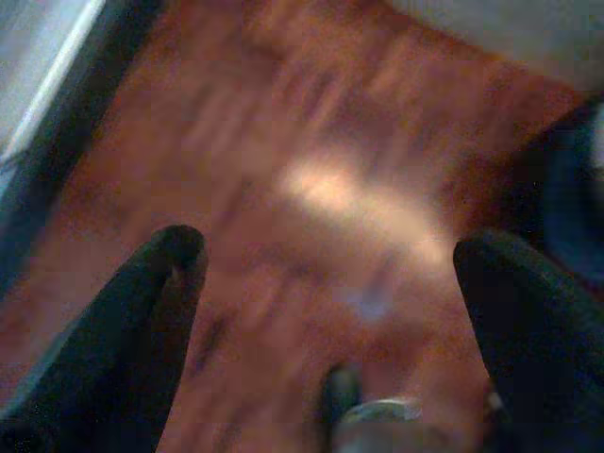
Point to the parquet floor. (Use "None" if it's out of view.)

311,142

Find the distance between the spot at 562,284 and the spot at 330,376. Tell me briefly.

It's about 571 mm.

